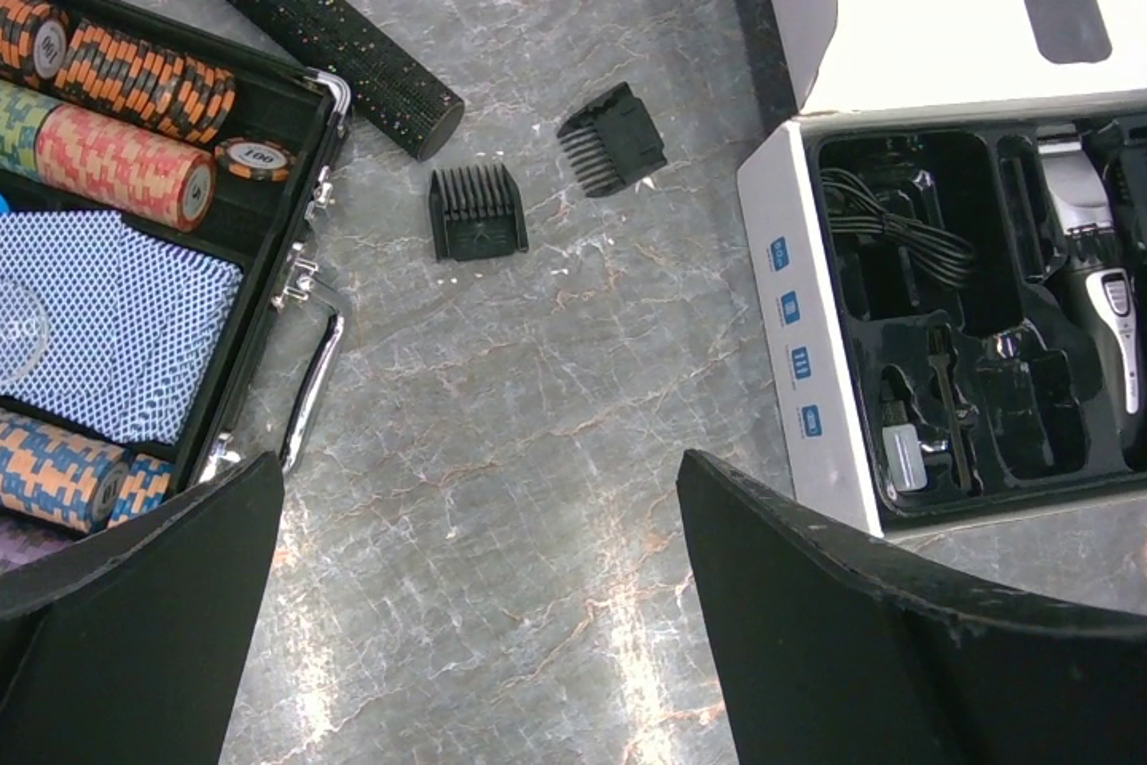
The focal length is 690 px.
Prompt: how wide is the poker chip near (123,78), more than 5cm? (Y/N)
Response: N

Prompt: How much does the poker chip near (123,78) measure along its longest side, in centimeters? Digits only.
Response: 7.7

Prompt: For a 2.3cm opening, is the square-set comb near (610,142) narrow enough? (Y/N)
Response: N

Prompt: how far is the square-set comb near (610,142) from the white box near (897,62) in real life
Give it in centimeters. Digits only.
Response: 14.5

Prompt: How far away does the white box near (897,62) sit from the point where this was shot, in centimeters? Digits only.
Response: 34.3

